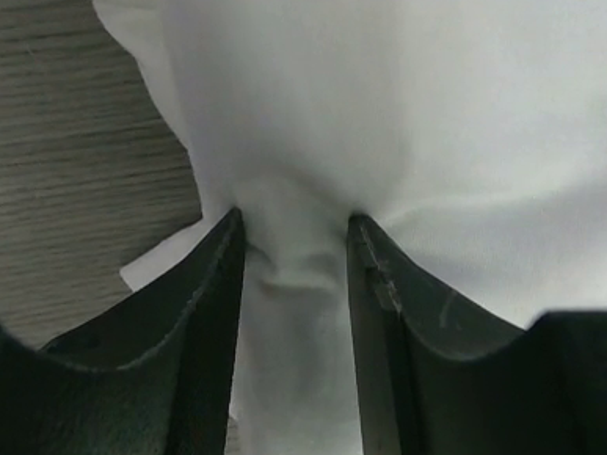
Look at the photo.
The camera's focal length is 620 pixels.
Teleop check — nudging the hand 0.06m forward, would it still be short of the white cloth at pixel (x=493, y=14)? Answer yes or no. no
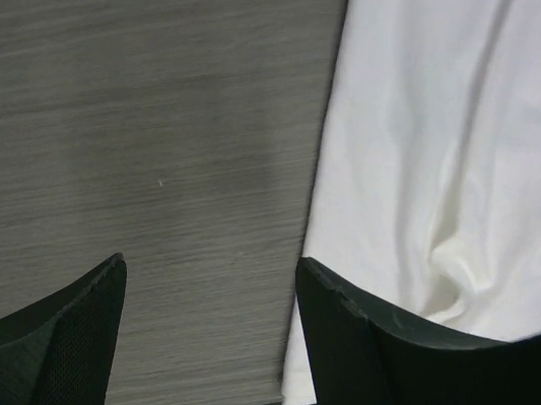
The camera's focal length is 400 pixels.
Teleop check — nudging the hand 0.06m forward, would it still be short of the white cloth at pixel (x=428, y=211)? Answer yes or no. yes
